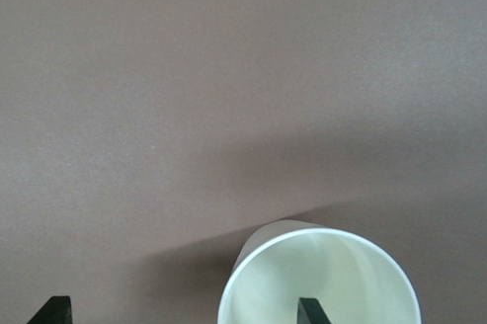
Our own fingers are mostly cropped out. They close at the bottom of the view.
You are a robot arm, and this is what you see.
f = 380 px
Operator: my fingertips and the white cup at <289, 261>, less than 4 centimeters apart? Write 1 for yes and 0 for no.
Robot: 0
